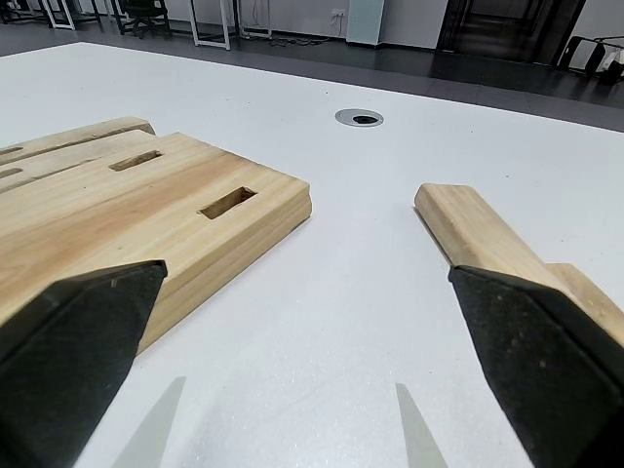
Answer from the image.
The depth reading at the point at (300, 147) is 29.5 cm.
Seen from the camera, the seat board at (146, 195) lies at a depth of 18.3 cm.
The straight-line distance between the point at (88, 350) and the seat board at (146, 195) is 14.1 cm.
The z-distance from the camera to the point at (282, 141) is 30.4 cm.
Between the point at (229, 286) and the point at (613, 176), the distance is 36.0 cm.
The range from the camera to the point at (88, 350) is 6.5 cm.
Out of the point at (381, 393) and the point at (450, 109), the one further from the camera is the point at (450, 109).
